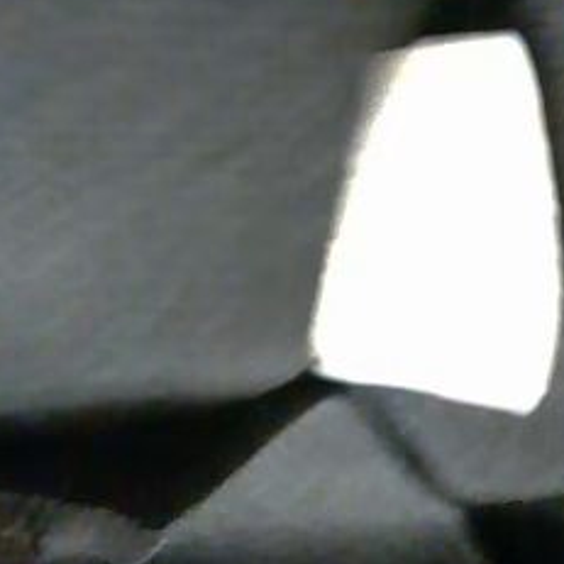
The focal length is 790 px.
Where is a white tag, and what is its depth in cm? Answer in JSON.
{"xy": [440, 294], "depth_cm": 10.0}
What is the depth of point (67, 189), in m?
0.09
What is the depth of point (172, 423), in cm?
11.3
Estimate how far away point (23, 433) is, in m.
0.11
